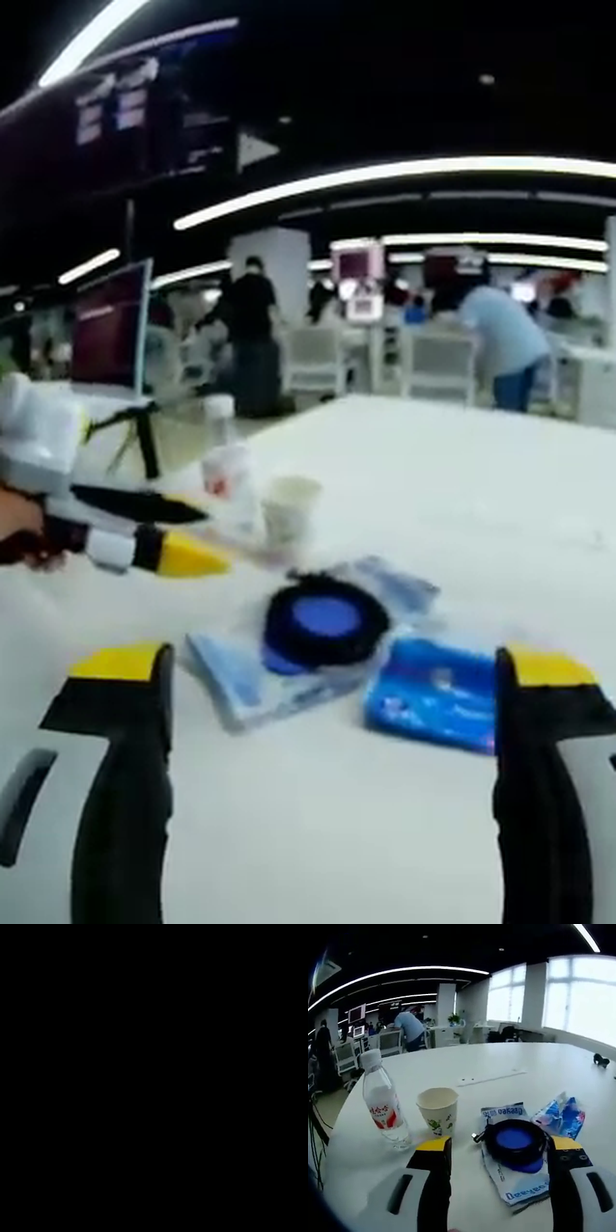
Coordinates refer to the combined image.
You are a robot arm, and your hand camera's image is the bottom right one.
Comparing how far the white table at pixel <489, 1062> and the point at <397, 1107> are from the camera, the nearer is the point at <397, 1107>.
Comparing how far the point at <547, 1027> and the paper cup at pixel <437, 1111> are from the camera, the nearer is the paper cup at pixel <437, 1111>.
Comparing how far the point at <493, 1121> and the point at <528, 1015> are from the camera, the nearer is the point at <493, 1121>.
